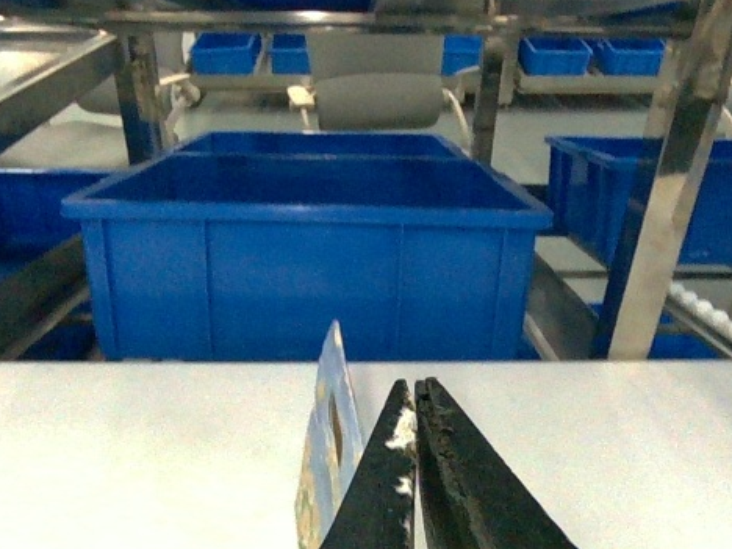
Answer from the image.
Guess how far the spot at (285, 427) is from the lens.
The spot at (285, 427) sits about 19.7in away.
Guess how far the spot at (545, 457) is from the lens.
The spot at (545, 457) sits about 19.1in away.
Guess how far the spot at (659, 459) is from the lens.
The spot at (659, 459) sits about 19.2in away.
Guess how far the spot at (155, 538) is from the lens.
The spot at (155, 538) sits about 16.2in away.
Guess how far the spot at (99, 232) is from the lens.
The spot at (99, 232) sits about 23.0in away.
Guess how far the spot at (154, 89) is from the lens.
The spot at (154, 89) sits about 44.4in away.
